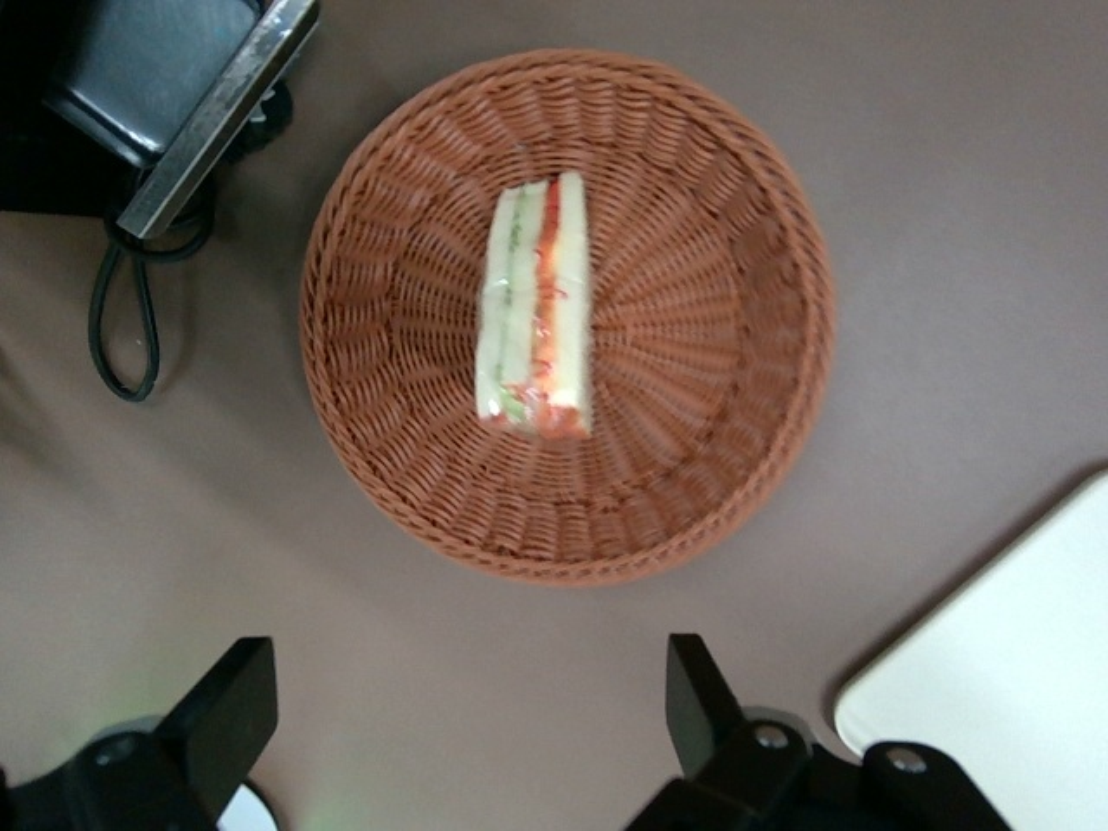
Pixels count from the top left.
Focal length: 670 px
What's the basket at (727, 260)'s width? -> 29.1 cm.
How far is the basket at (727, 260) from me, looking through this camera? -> 39.4 cm.
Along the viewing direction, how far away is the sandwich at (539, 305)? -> 32.7 cm.
